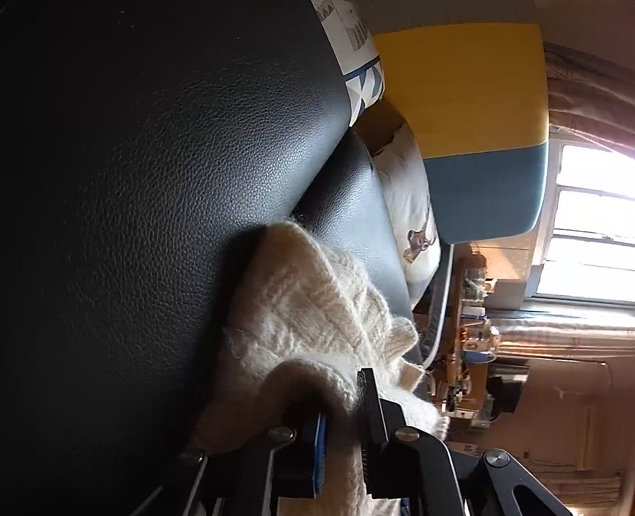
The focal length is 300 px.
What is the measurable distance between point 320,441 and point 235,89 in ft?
0.525

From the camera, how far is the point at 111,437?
0.236 ft

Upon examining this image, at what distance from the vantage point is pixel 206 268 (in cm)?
12.2

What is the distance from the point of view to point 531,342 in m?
1.373

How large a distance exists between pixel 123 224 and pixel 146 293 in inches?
1.06

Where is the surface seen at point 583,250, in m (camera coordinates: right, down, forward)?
(1.405, -0.101, 1.105)

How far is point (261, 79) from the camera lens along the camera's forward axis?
14.8 centimetres

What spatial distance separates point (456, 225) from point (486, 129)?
0.373 m

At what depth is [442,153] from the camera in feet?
2.457

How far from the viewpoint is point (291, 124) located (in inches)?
6.90

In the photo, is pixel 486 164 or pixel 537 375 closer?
pixel 486 164

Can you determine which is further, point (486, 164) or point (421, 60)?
point (486, 164)

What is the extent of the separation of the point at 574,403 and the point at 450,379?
232.0 centimetres

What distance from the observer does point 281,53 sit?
16.0cm

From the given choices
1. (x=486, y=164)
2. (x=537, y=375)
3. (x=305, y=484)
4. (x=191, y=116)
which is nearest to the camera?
(x=305, y=484)

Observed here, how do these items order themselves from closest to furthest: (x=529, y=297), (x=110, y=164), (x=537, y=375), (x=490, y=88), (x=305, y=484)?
(x=305, y=484)
(x=110, y=164)
(x=490, y=88)
(x=529, y=297)
(x=537, y=375)

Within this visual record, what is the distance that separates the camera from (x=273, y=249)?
142mm

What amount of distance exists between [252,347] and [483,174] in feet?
2.881

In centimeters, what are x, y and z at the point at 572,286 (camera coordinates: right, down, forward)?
(156.2, 11.6, 131.1)

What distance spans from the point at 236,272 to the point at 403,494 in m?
0.115

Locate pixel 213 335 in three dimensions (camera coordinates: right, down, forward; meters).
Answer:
(-0.047, 0.033, 0.123)

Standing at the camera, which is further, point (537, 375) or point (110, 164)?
point (537, 375)

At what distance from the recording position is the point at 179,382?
10.4 cm
